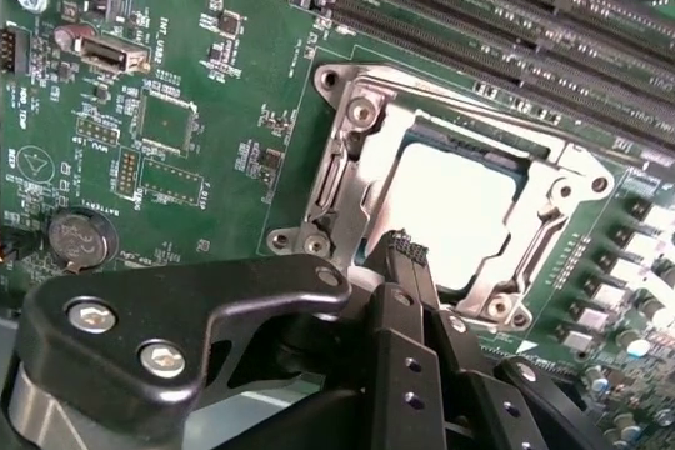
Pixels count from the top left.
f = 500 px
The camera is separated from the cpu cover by 16.0 cm.
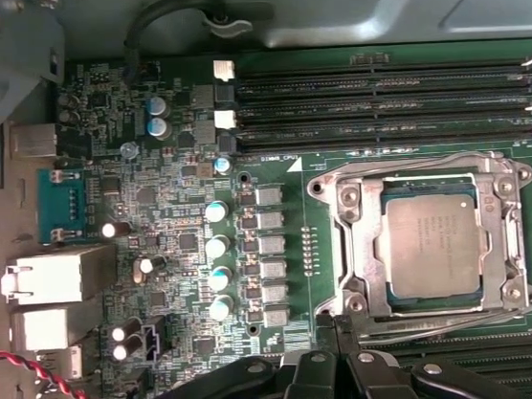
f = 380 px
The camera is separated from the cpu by 16.1 cm.
